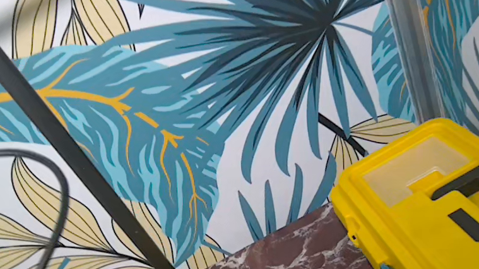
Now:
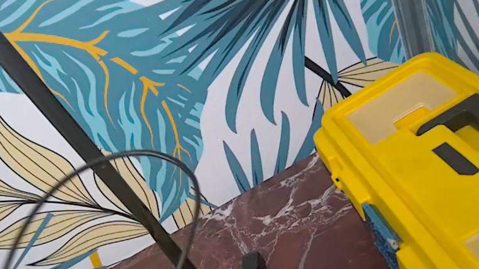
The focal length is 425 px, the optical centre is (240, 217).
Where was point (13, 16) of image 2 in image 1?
[45, 74]
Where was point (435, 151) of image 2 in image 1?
[451, 217]
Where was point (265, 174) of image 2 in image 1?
[278, 223]
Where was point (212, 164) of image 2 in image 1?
[227, 213]
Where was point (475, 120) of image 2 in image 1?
out of view
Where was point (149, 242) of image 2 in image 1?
out of view
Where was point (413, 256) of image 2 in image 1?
out of view
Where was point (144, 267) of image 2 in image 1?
out of view
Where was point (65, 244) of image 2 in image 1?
out of view
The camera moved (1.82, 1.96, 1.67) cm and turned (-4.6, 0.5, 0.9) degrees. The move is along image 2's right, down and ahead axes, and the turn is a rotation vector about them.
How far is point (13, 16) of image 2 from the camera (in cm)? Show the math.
Same point in image 1: (45, 74)
Lens distortion: small, but non-square pixels can throw off triangulation
Estimated depth ≈ 59.8 cm
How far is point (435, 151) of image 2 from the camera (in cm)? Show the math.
Same point in image 1: (451, 217)
Lens distortion: small, but non-square pixels can throw off triangulation
Estimated depth ≈ 38.1 cm
